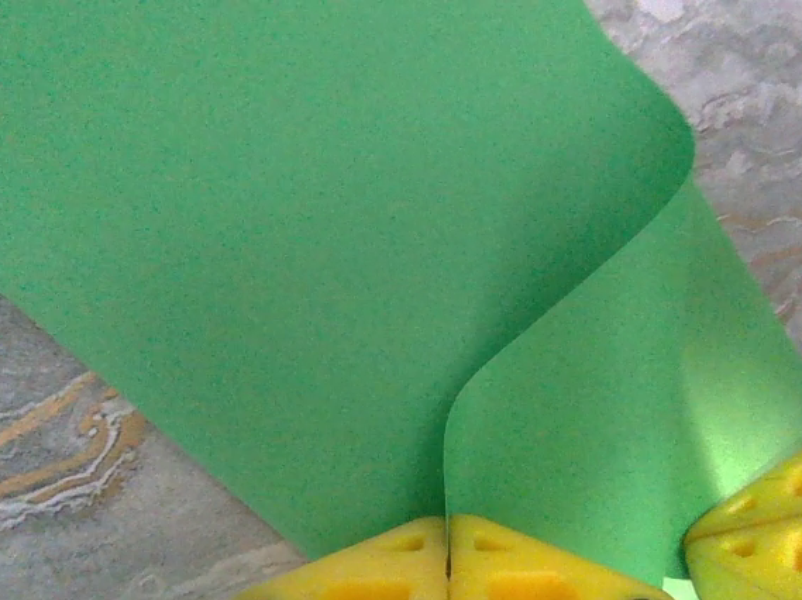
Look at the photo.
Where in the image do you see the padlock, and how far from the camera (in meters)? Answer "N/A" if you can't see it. N/A
In the gripper's camera frame: up or down to point at the paper seen at (333, 240)? Answer "N/A" if you can't see it. up
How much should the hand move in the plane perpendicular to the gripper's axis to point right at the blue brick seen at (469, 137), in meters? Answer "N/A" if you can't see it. N/A
